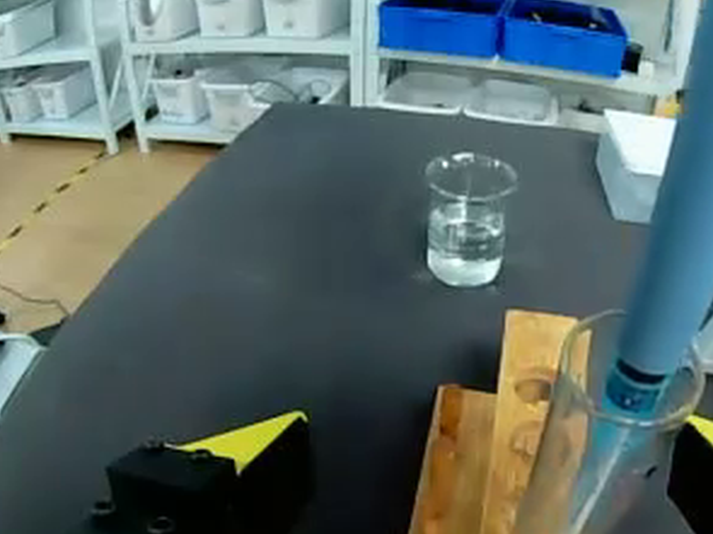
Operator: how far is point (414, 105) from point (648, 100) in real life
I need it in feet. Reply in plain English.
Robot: distance from point (648, 100) to point (414, 105) is roughly 3.4 feet
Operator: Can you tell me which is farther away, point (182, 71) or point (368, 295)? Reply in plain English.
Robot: For point (182, 71) versus point (368, 295), the deeper object is point (182, 71).
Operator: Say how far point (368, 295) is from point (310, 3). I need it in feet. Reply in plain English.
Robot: distance from point (368, 295) to point (310, 3) is roughly 5.4 feet
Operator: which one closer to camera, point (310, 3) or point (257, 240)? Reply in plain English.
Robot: Of point (310, 3) and point (257, 240), the camera is closer to point (257, 240).
